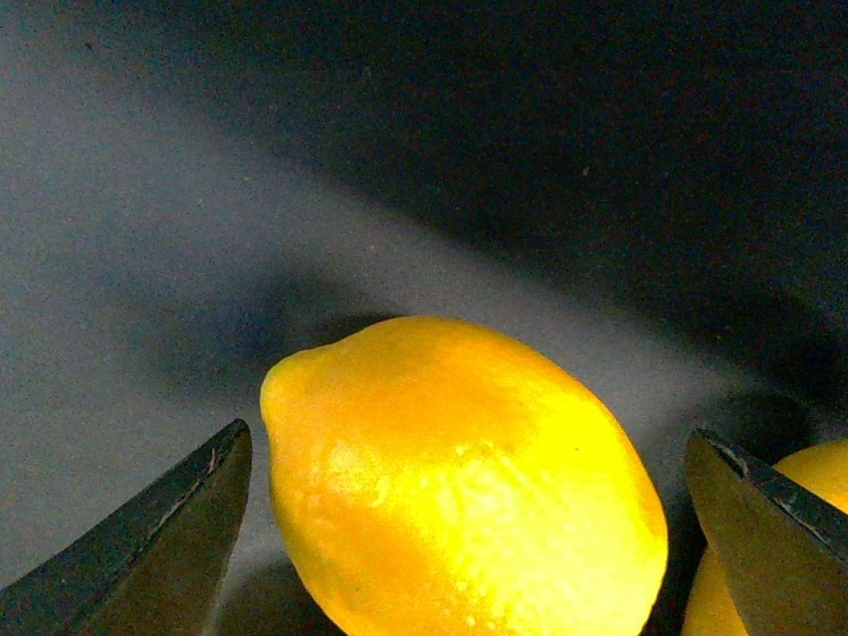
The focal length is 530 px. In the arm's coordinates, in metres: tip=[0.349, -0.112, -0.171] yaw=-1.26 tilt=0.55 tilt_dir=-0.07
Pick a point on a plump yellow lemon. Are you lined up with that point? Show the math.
Plump yellow lemon: pixel (464, 464)
Where the gripper would land: (465, 442)
Offset right in the image ≈ -0.008 m
Offset up in the image ≈ 0.002 m
Image right, in the arm's axes = (cos(yaw), sin(yaw)) = (cos(-1.26), sin(-1.26)) = (0.306, -0.952)
Image up, in the arm's axes = (-sin(yaw), cos(yaw)) = (0.952, 0.306)
Move = offset right · image right + offset up · image up = -0.008 · (0.306, -0.952) + 0.002 · (0.952, 0.306) = (-0.001, 0.008) m
Target = tip + move = (0.349, -0.112) + (-0.001, 0.008) = (0.348, -0.104) m
Length of the move = √((-0.001)² + 0.008²) = 0.008 m
Lined up (within 0.02 m)? 0.008 < 0.02, so yes
